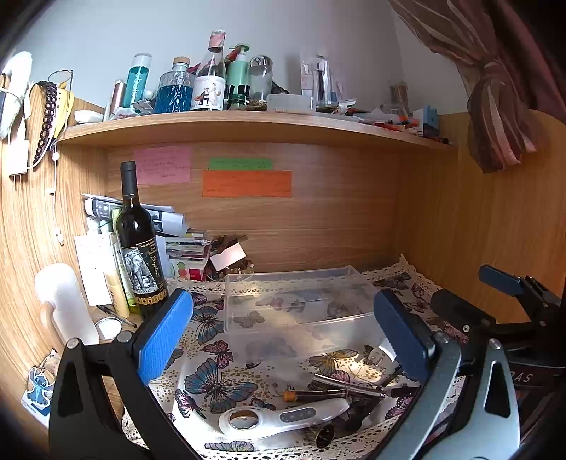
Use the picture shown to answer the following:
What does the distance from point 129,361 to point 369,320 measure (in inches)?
12.27

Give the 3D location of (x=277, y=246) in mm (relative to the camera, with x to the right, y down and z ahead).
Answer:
(-14, 44, 539)

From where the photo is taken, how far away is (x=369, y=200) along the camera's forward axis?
55.6 cm

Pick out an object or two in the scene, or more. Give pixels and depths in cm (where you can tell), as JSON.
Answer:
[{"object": "dark wine bottle", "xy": [140, 248], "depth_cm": 28.8}, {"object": "white bottle", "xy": [63, 304]}, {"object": "brown pen", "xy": [315, 393], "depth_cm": 20.8}, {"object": "clear plastic box", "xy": [294, 304]}, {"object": "metal rod", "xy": [346, 385], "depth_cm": 21.8}, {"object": "crowded shelf", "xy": [248, 123], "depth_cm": 26.6}]

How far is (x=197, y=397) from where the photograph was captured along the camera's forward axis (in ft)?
0.645

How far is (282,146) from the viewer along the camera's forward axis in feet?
1.560

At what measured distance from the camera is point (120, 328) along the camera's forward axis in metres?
0.290

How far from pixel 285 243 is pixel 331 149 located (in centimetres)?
26.1

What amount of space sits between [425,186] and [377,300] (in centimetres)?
48.2

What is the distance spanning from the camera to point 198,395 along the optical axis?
0.199 metres

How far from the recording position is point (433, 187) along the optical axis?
0.417 metres

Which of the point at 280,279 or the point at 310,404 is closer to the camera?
the point at 310,404

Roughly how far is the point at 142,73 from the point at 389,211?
702mm

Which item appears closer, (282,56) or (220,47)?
(220,47)

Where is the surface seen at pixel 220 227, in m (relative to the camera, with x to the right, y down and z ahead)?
(-0.148, -0.003, 0.500)

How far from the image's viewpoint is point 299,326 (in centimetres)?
25.9

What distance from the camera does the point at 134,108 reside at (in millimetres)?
243

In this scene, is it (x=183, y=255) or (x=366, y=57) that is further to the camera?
(x=366, y=57)
